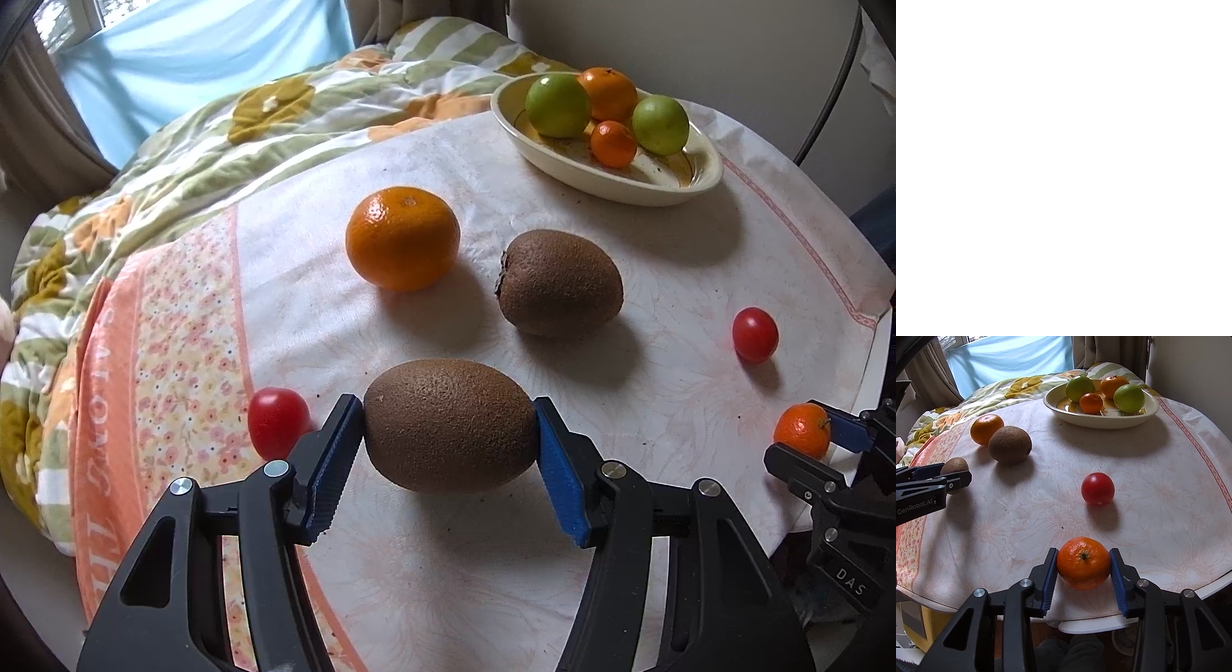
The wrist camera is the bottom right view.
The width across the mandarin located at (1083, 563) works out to 3.5 cm.
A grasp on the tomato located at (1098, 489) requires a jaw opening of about 3.1 cm.
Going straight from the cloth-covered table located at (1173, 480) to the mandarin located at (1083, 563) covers 14.6 cm.
